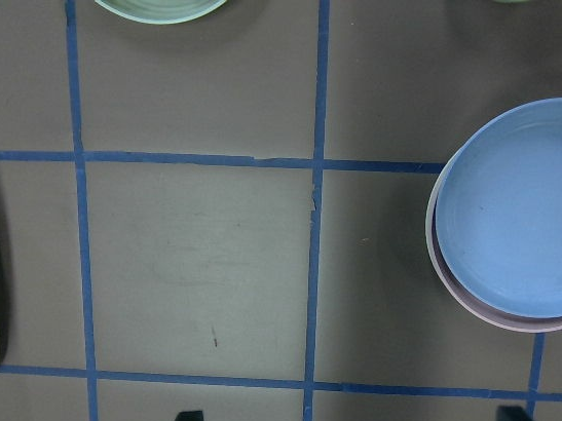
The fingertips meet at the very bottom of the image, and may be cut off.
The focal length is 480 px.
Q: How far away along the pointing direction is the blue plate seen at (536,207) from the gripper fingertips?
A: 31.8 centimetres
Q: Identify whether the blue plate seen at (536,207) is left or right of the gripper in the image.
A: right
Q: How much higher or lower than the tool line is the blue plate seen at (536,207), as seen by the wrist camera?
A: 6.4 centimetres up
